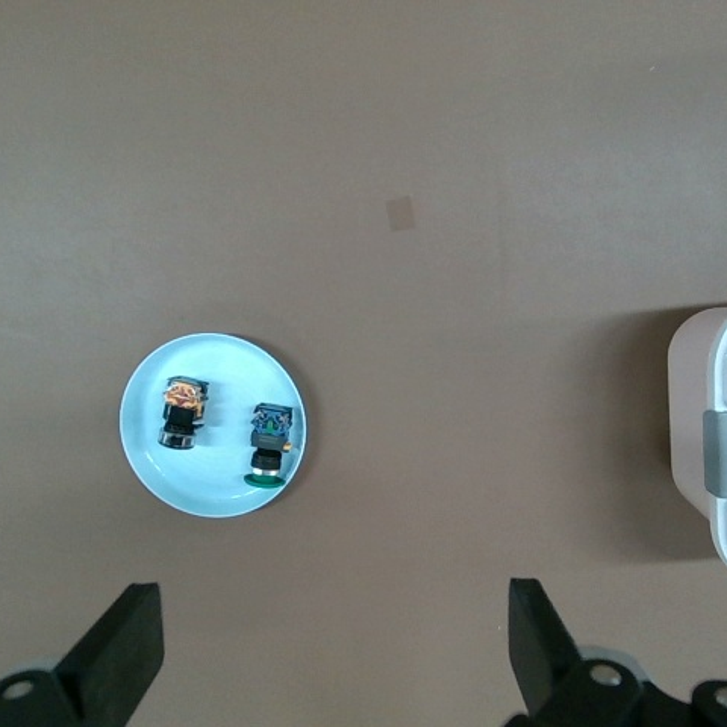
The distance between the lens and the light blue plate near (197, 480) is 59.2 cm.
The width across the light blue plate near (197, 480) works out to 18.2 cm.
